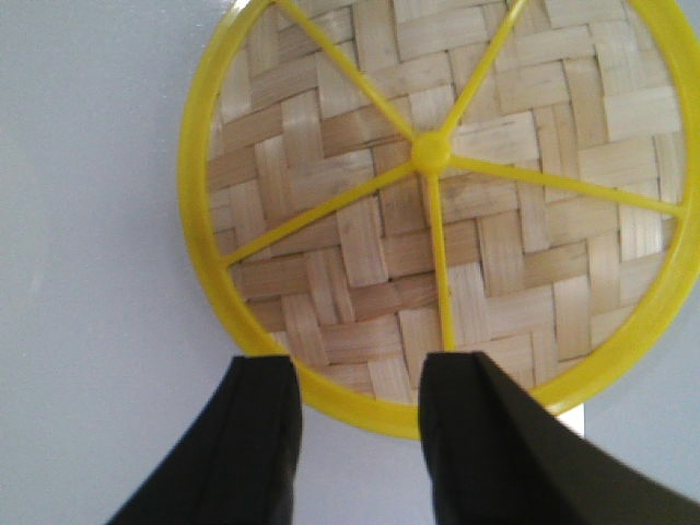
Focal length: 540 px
How much distance separates the camera from the woven lid at (x=436, y=197), in m? Digits only. 0.199
How much distance separates the camera from the point at (x=198, y=71), in m? Digits only. 0.235
How much distance separates the camera from the point at (x=602, y=409), in m? Digits only. 0.235
How much distance separates the camera from the point at (x=638, y=211), in m? Digits only. 0.205
How much distance separates the camera from the point at (x=295, y=336), in m? Digits only. 0.223
How much distance separates the camera from the point at (x=471, y=481), in m? Digits only. 0.078
